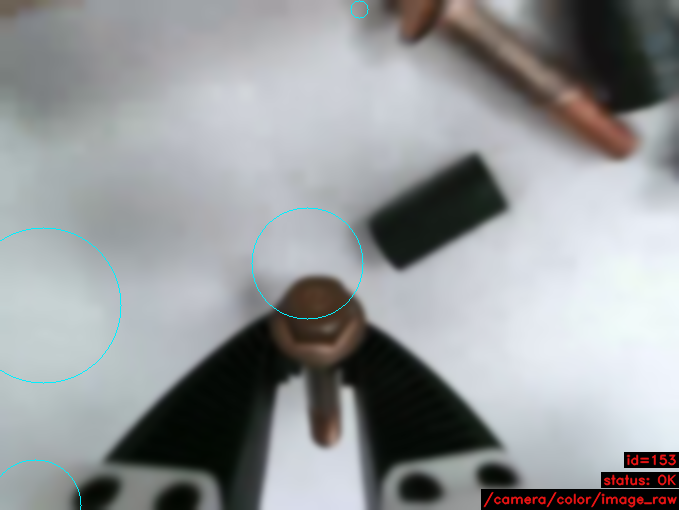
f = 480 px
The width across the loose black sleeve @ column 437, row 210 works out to 1.9 cm.
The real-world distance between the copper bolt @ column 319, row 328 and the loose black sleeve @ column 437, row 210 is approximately 4.8 cm.
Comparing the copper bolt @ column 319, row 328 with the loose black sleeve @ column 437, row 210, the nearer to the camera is the copper bolt.
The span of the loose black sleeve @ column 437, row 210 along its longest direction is 3.5 cm.
